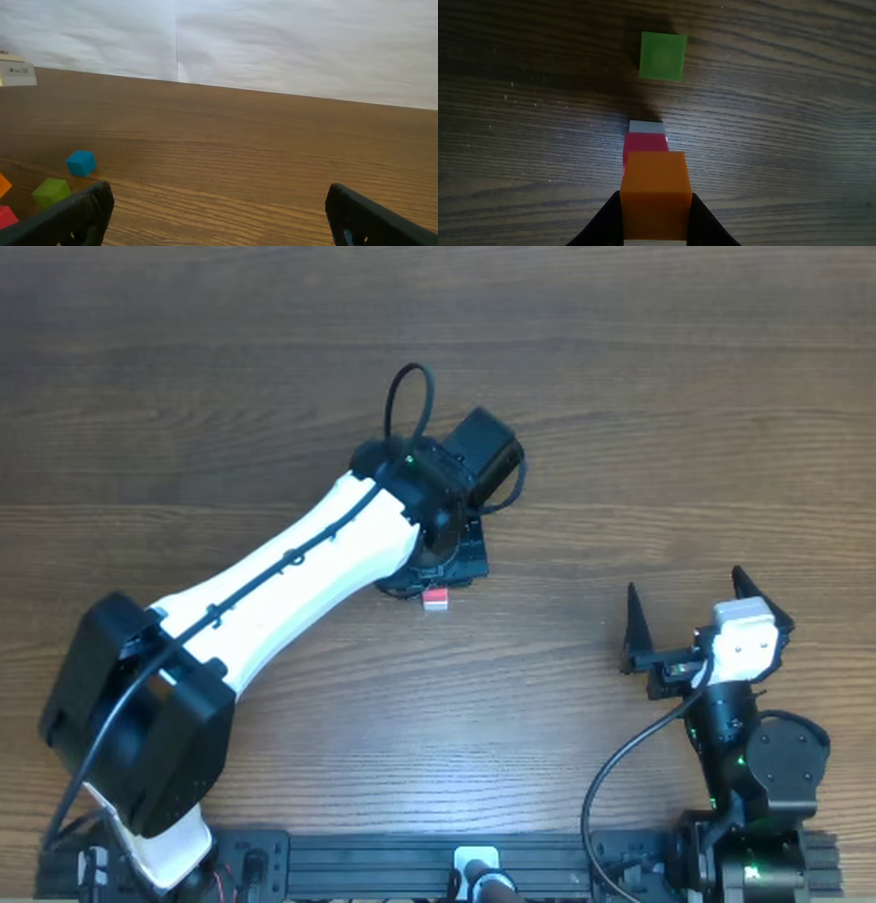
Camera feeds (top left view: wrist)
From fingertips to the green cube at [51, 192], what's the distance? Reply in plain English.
About 270 mm.
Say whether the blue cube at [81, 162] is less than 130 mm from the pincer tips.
no
